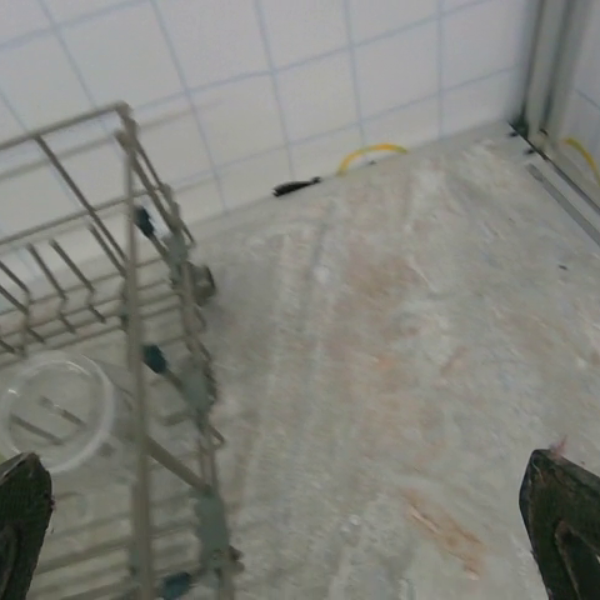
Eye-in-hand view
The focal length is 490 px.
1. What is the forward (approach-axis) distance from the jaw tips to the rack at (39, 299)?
roughly 338 millimeters
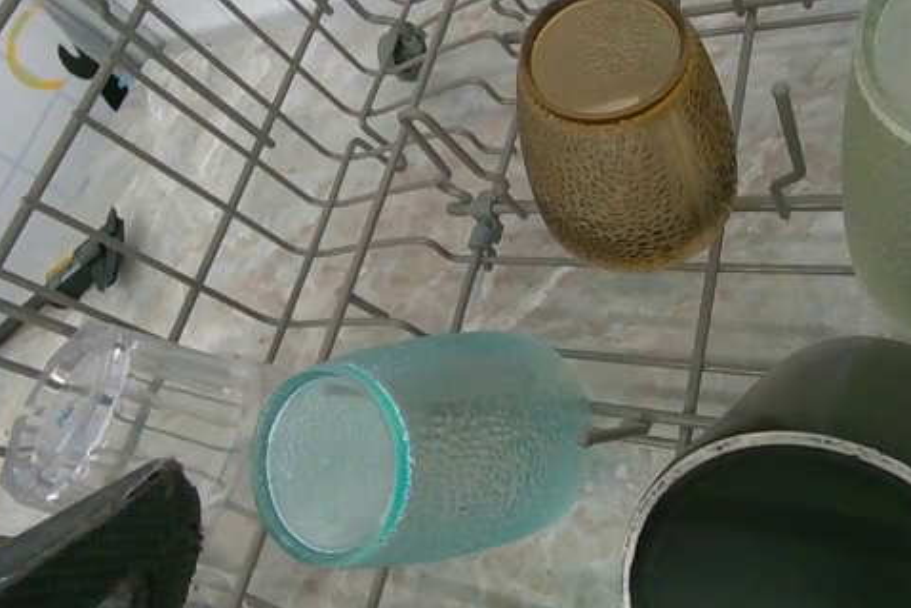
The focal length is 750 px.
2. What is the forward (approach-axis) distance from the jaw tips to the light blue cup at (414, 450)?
roughly 78 millimeters
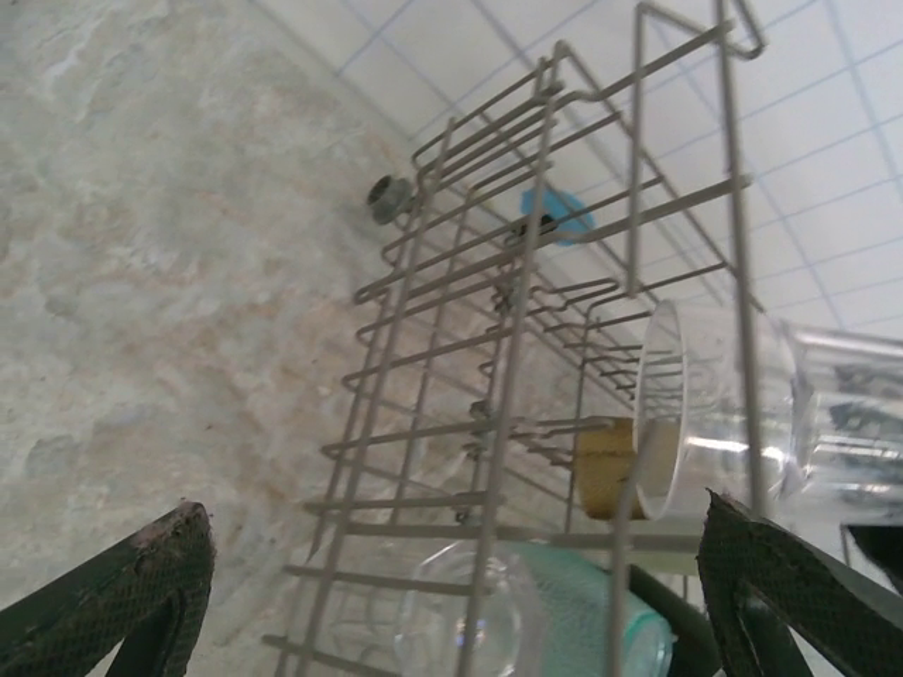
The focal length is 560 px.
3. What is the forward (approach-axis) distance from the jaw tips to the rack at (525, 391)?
roughly 335 millimeters
